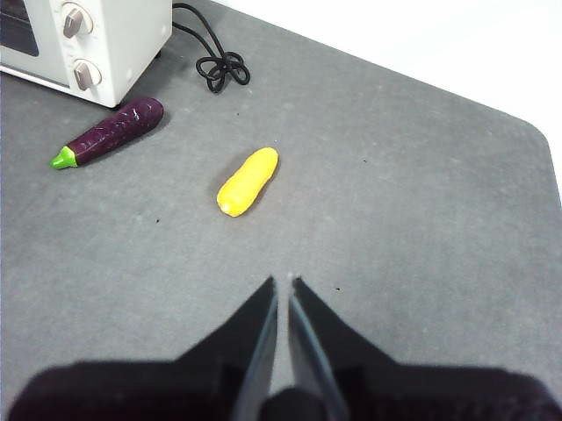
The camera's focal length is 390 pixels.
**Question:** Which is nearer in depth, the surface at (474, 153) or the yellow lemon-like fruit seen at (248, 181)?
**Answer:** the yellow lemon-like fruit seen at (248, 181)

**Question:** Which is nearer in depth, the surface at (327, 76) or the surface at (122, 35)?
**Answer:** the surface at (122, 35)

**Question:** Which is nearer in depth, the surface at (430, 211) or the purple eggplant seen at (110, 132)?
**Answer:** the purple eggplant seen at (110, 132)

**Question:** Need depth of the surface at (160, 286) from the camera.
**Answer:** approx. 45 centimeters

